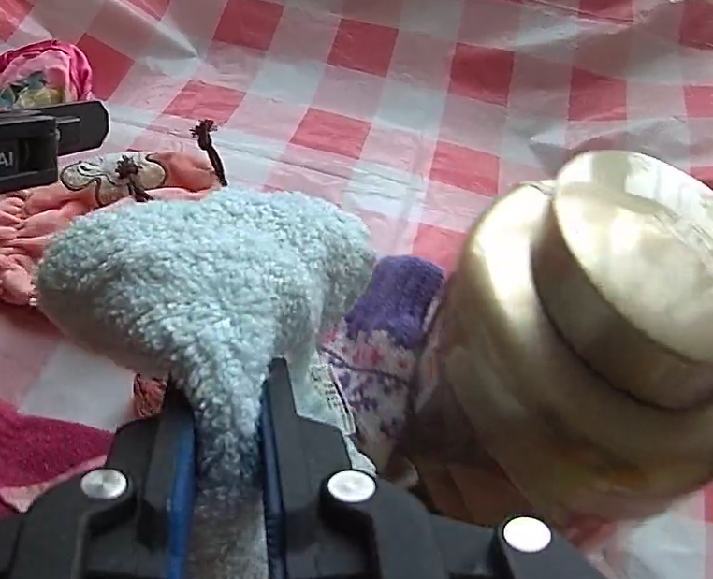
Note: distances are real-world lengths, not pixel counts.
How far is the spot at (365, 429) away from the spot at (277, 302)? 0.113 m.
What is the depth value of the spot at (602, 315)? 0.152 m.
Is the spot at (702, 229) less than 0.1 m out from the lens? No.
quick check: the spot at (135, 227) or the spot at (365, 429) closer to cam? The spot at (135, 227).
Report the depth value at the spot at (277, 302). 0.121 m.
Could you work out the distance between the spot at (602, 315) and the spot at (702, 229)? 0.061 m.
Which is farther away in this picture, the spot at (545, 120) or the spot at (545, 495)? The spot at (545, 120).
